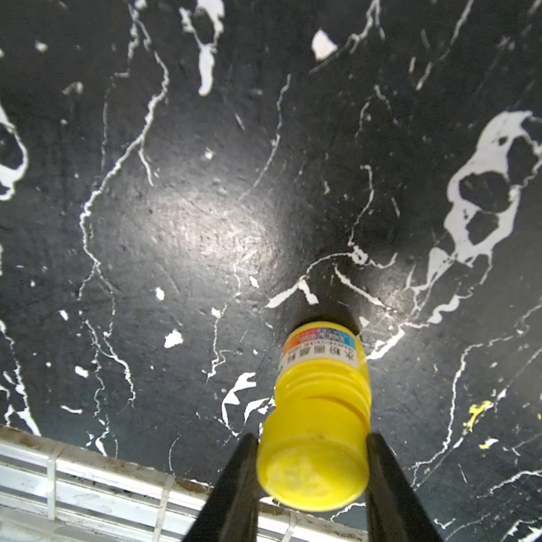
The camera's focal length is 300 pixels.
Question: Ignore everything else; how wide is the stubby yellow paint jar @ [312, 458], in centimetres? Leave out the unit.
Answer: 2.9

